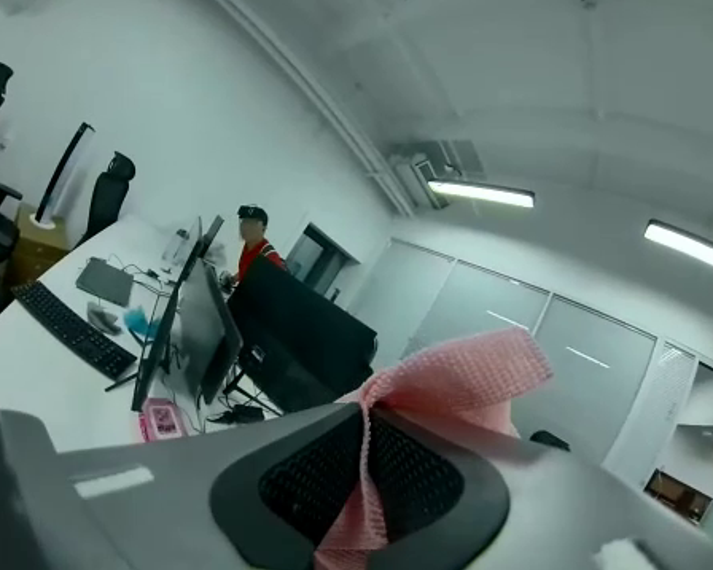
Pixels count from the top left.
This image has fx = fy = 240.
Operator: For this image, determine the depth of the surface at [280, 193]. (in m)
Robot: 2.720 m.
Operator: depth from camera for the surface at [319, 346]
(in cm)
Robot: 74.9 cm.
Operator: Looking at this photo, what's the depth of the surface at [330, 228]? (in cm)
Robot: 327.1 cm.
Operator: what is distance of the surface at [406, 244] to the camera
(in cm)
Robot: 348.3 cm.
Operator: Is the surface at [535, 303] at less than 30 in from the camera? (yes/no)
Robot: No.
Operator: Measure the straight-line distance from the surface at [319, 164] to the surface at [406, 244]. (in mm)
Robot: 1660 mm.
